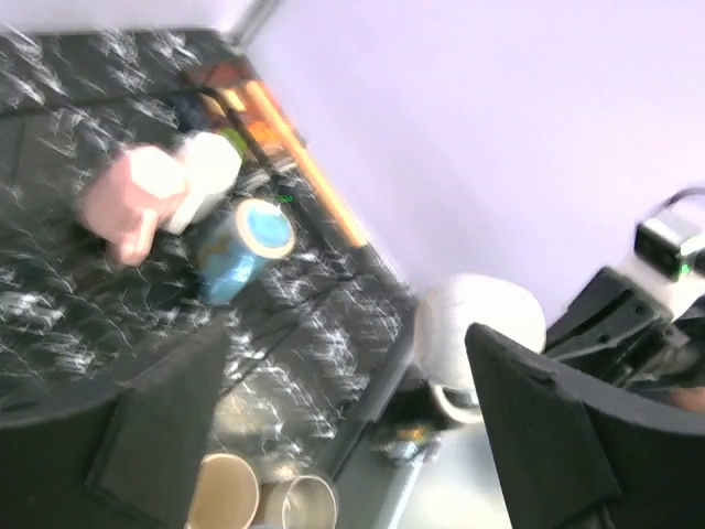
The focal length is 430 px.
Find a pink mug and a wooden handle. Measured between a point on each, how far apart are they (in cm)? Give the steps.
Pink mug: pixel (140, 192), depth ≈ 45.0 cm
Wooden handle: pixel (356, 237), depth ≈ 56.1 cm
Offset in the image plane ≈ 23.2 cm
Depth offset = 56.1 − 45.0 = 11.1 cm
Total distance = √(offset in the image plane² + depth offset²) = √(23.2² + 11.1²) = 25.7 cm
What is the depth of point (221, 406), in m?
0.55
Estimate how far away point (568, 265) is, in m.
0.84
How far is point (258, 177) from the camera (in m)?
0.75
